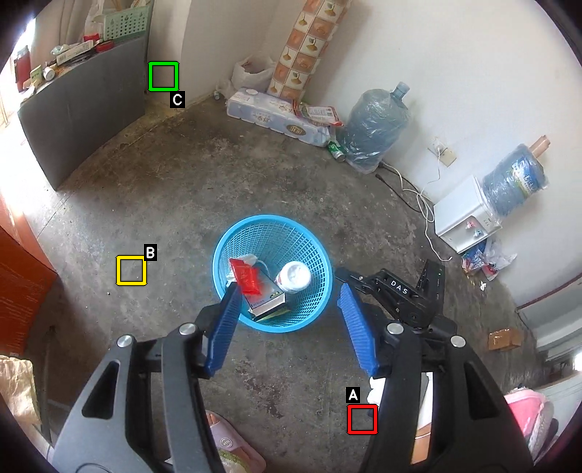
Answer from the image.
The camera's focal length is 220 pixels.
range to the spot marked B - 50.8 centimeters.
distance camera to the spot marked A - 51.6 centimeters.
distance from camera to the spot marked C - 69.9 centimeters.
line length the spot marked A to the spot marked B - 85.1 centimeters.
